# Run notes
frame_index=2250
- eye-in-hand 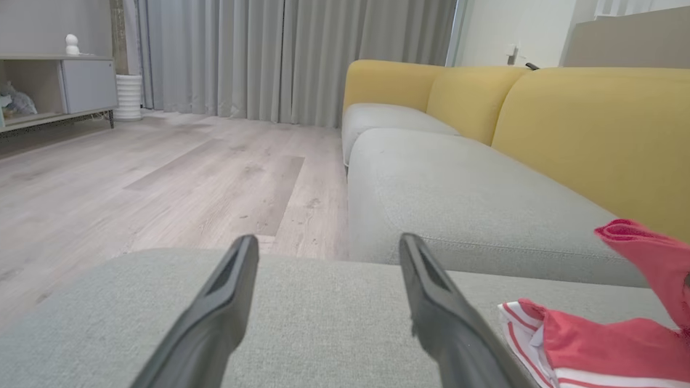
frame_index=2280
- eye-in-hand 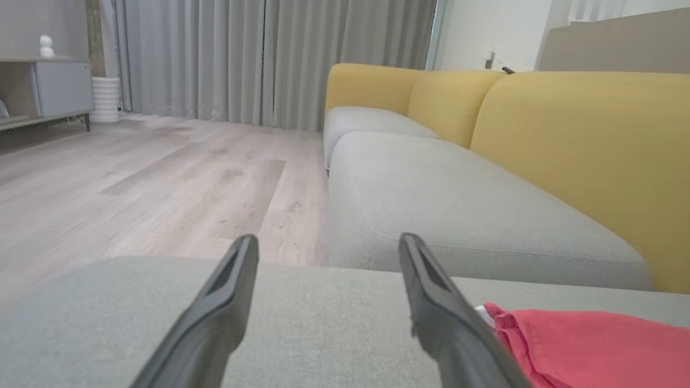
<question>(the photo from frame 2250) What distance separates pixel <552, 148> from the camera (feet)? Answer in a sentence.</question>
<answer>I'd say 3.8 ft.</answer>
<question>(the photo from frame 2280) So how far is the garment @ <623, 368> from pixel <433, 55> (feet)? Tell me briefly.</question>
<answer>11.2 ft</answer>
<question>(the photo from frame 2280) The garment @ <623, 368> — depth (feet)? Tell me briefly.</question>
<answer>Approximately 0.7 ft.</answer>
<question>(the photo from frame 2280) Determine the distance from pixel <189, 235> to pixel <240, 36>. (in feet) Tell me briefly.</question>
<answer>~8.7 ft</answer>
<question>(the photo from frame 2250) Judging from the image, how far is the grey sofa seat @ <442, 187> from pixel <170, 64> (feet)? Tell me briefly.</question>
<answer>~11.2 ft</answer>
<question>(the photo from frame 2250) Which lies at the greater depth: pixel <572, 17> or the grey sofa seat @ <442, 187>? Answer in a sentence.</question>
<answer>That's pixel <572, 17>.</answer>
